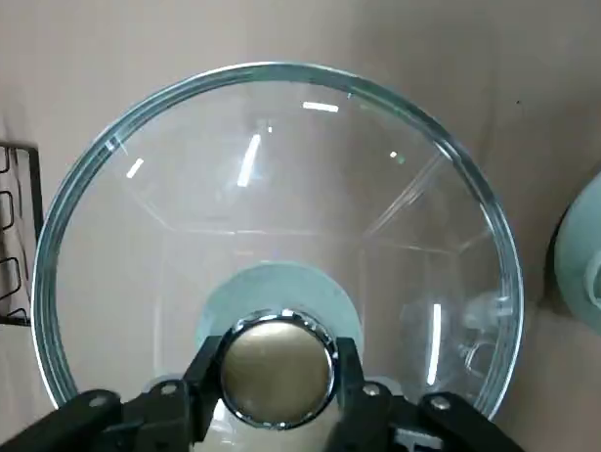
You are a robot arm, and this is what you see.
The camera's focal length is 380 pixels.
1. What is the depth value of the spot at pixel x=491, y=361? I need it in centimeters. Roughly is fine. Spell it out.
Nineteen centimetres
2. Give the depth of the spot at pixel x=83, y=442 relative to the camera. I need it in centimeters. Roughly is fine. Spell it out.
Nine centimetres
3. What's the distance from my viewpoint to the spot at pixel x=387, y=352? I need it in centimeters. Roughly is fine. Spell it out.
Forty-two centimetres
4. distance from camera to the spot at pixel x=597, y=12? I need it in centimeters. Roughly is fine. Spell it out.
Thirty-nine centimetres
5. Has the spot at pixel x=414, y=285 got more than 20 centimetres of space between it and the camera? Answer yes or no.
Yes
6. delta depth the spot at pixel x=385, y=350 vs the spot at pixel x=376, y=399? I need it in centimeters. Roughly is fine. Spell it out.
Thirty-three centimetres
